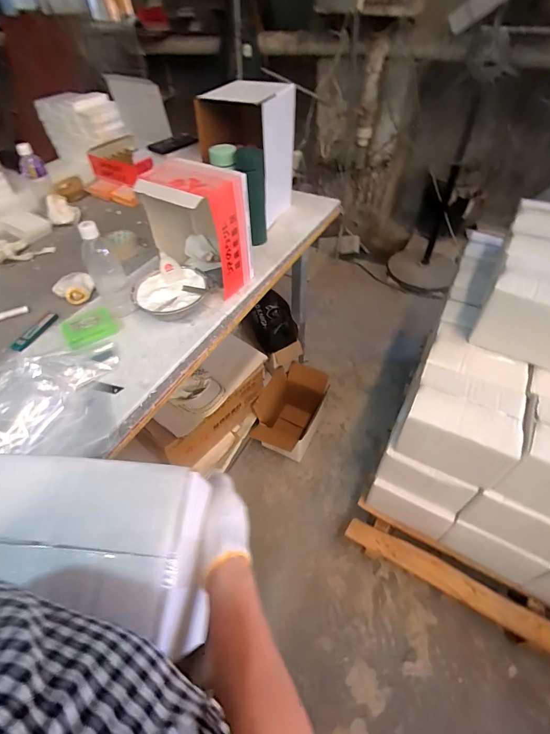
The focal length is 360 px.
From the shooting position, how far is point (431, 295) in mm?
2009

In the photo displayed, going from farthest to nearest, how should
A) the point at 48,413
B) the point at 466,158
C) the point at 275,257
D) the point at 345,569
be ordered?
1. the point at 466,158
2. the point at 345,569
3. the point at 275,257
4. the point at 48,413

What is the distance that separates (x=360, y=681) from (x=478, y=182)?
2480 millimetres

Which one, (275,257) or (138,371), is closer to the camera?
(138,371)

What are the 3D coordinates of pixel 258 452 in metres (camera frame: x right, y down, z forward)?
(-0.066, 0.324, 1.418)

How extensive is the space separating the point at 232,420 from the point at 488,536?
2.580 feet

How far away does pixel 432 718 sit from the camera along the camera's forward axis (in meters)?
0.996

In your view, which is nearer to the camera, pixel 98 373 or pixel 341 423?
pixel 98 373

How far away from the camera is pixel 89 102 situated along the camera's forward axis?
1.298 meters

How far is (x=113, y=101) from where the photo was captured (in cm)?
127.9

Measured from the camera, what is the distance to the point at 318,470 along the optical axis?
4.556 ft

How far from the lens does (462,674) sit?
103.0cm

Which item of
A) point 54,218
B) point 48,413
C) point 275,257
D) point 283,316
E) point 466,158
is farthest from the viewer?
point 466,158

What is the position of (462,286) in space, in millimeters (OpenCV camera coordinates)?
(574, -251, 1111)

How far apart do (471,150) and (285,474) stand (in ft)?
6.899

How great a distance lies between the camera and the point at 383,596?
3.746 feet

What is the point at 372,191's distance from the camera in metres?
2.414

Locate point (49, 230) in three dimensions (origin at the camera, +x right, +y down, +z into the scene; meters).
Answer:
(-0.686, -0.416, 1.058)

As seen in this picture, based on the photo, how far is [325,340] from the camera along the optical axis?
1.884 meters

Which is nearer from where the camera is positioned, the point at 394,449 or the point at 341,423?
the point at 394,449

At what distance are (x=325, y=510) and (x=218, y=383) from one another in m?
0.602

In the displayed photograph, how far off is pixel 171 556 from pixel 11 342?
658 millimetres

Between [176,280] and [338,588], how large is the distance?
1034mm
